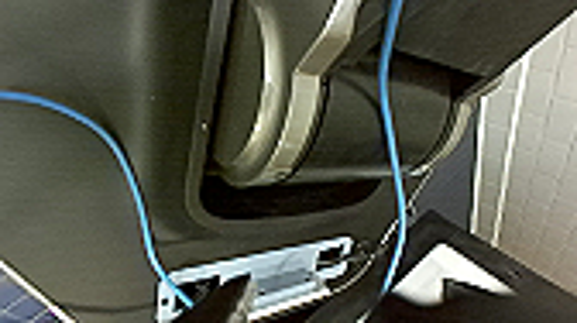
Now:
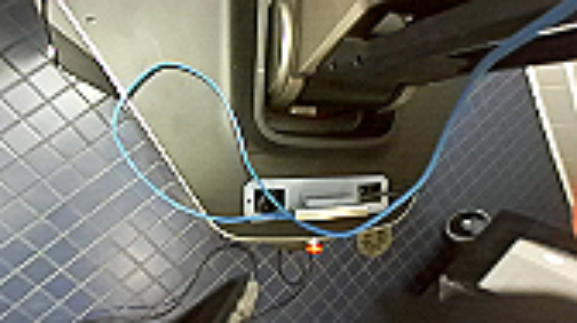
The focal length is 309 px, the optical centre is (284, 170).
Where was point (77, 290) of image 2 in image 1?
out of view
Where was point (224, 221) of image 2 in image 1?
out of view
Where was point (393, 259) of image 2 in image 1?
hidden
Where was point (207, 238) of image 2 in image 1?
hidden
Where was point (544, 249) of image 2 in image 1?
[459, 258]
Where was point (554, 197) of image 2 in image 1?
[466, 186]
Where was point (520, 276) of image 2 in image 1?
[434, 283]
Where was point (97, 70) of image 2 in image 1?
out of view
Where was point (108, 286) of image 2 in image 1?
out of view
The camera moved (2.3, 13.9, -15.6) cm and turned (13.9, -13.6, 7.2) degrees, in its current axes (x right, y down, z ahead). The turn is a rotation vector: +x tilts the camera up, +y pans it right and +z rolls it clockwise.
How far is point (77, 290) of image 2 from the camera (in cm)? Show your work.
Match in image 1: out of view, so can't triangulate
Estimated depth ≈ 64.9 cm
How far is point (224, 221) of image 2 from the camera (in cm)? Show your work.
Match in image 1: out of view, so can't triangulate
Estimated depth ≈ 38.3 cm
